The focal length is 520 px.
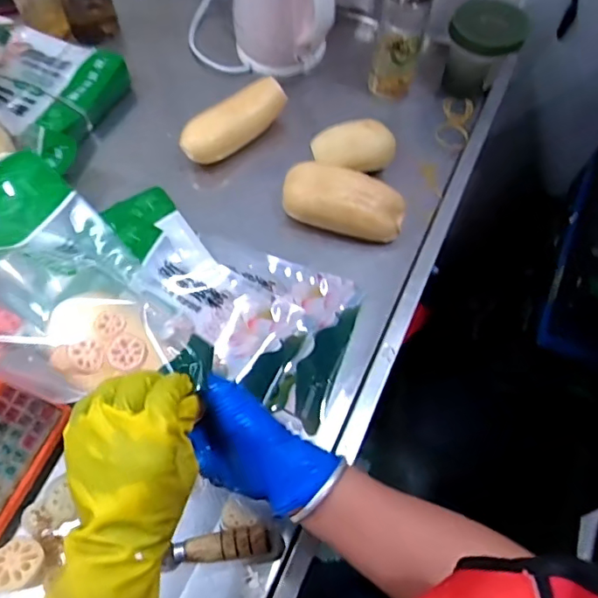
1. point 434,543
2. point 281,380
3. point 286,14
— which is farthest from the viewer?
point 286,14

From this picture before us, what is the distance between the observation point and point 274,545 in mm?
544

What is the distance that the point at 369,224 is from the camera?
657mm

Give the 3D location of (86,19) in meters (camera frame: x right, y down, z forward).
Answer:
(-0.343, -0.453, 0.787)

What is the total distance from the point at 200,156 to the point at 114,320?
1.232 ft

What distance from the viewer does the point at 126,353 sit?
390mm

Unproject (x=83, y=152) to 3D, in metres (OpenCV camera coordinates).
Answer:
(-0.324, -0.221, 0.742)

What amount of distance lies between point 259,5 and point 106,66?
0.799 ft

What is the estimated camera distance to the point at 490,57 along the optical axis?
698 mm

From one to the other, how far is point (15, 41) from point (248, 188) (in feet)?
1.484

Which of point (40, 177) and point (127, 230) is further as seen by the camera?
point (127, 230)

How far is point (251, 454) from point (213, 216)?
409 millimetres

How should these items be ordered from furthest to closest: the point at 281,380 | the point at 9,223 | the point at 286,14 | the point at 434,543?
the point at 286,14 > the point at 281,380 > the point at 9,223 > the point at 434,543

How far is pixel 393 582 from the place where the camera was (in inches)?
15.88

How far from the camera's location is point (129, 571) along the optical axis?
0.318 meters

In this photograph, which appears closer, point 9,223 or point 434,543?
point 434,543

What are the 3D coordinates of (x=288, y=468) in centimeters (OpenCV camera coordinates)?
(-1.0, 12.5, 40.1)

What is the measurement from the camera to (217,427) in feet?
1.320

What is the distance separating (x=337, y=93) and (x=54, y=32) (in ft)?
1.628

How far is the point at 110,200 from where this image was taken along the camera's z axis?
728 millimetres

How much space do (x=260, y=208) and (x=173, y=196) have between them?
0.444 ft

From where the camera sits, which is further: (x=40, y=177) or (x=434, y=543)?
(x=40, y=177)

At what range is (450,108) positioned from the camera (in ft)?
2.496
